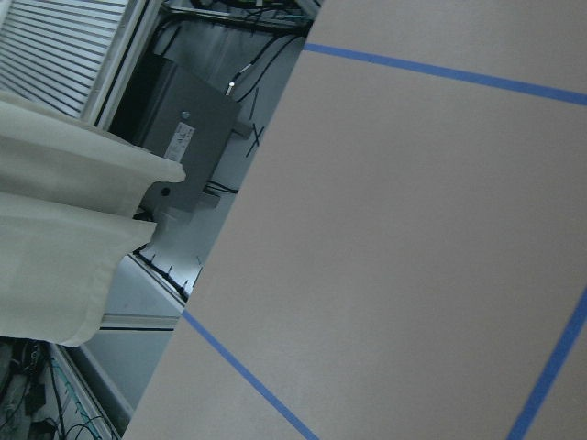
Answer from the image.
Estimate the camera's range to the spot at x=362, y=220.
0.460 m.
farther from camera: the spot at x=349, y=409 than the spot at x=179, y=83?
No.
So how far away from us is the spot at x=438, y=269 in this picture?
0.401 m.
